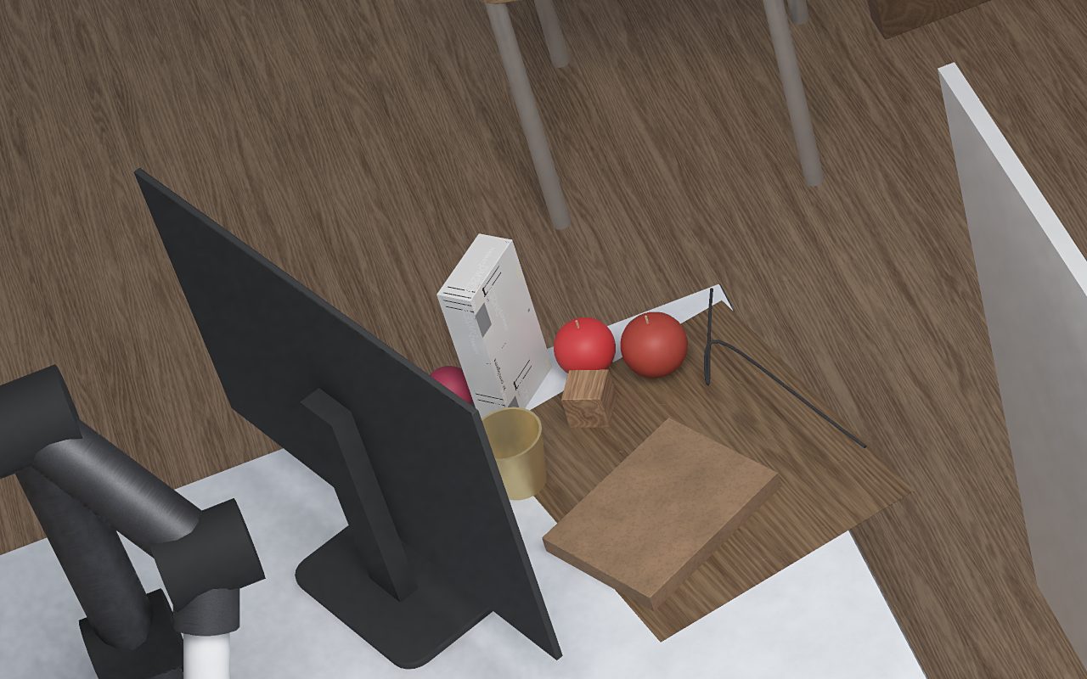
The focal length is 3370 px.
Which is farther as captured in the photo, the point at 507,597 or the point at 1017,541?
the point at 1017,541

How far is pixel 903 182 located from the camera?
4.898 m

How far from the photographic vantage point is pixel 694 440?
11.820ft

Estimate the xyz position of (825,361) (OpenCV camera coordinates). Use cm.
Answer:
(39.0, 3.1, 467.1)

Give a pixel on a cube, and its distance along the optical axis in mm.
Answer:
(588, 398), 3653 mm

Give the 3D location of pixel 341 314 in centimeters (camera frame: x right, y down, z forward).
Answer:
(-19.4, -2.4, 324.1)

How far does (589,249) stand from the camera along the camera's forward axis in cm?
495.0

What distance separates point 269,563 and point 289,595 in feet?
0.185

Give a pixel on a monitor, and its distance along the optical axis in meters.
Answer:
(364,443), 3.408 meters

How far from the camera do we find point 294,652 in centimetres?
354.6

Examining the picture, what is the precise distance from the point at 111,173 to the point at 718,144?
0.987m

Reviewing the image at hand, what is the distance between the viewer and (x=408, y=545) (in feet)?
11.832

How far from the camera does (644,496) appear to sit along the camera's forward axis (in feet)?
11.678

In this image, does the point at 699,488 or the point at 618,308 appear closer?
the point at 699,488

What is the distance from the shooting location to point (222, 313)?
11.566ft

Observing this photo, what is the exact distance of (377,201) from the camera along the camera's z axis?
513.9 centimetres

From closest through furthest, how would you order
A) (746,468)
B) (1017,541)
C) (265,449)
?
(746,468) < (1017,541) < (265,449)

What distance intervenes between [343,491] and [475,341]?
0.258 metres

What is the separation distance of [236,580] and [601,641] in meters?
0.458
